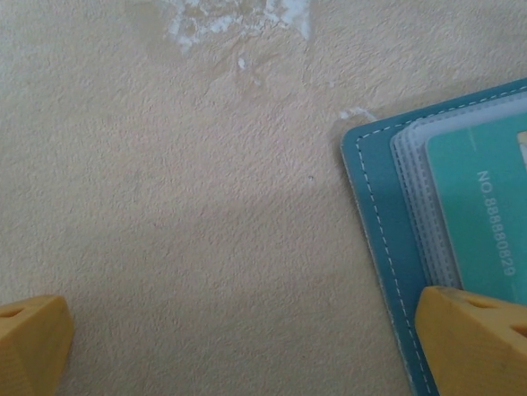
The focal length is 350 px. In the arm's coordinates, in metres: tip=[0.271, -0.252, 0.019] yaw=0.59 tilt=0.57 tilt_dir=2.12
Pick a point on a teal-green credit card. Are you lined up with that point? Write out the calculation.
Teal-green credit card: at (482, 207)
Spot straight below the gripper: (239, 302)
Offset right in the image: about 0.060 m
Offset up in the image: about 0.027 m
Image right, in the arm's axes = (cos(yaw), sin(yaw)) = (cos(0.59), sin(0.59)) = (0.831, 0.556)
Image up, in the arm's axes = (-sin(yaw), cos(yaw)) = (-0.556, 0.831)
Move = offset right * image right + offset up * image up = 0.060 * (0.831, 0.556) + 0.027 * (-0.556, 0.831) = (0.035, 0.056) m
Goal = tip + move = (0.271, -0.252) + (0.035, 0.056) = (0.306, -0.196) m
Distance to move = sqrt(0.035^2 + 0.056^2) = 0.066 m
Lined up (within 0.02 m)? 0.066 >= 0.02, so no
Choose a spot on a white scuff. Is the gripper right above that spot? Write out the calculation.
White scuff: at (231, 5)
Spot straight below the gripper: (239, 302)
Offset right in the image: about -0.003 m
Offset up in the image: about 0.087 m
Image right, in the arm's axes = (cos(yaw), sin(yaw)) = (cos(0.59), sin(0.59)) = (0.831, 0.556)
Image up, in the arm's axes = (-sin(yaw), cos(yaw)) = (-0.556, 0.831)
Move = offset right * image right + offset up * image up = -0.003 * (0.831, 0.556) + 0.087 * (-0.556, 0.831) = (-0.051, 0.071) m
Goal = tip + move = (0.271, -0.252) + (-0.051, 0.071) = (0.220, -0.181) m
Distance to move = sqrt((-0.051)^2 + 0.071^2) = 0.087 m
Lined up (within 0.02 m)? 0.087 >= 0.02, so no
